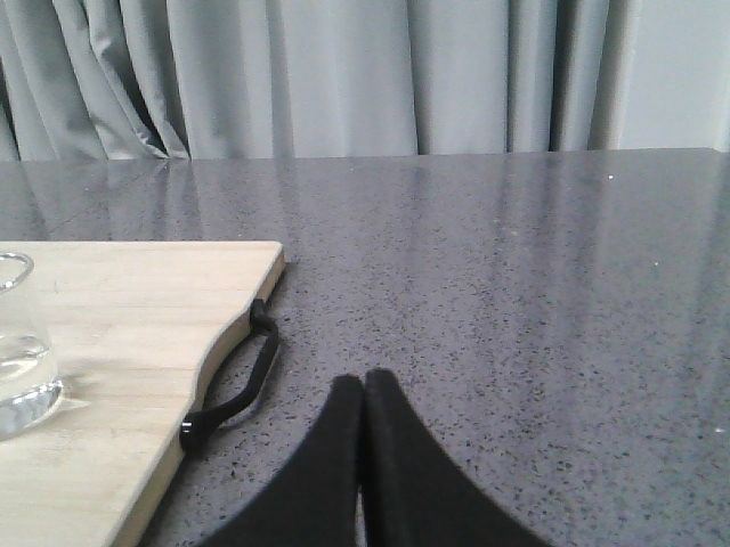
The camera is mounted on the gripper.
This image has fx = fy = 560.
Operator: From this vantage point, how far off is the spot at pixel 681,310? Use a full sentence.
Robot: Along the camera's viewing axis, the spot at pixel 681,310 is 32.5 cm out.
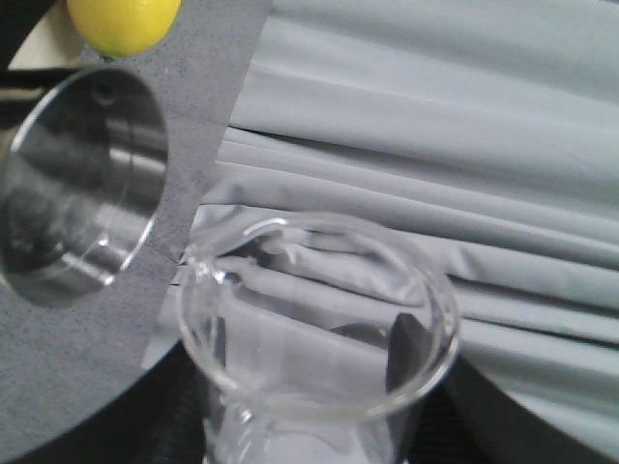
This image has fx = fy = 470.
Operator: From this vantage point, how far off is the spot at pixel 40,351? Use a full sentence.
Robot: Along the camera's viewing axis, the spot at pixel 40,351 is 37.6 cm out.
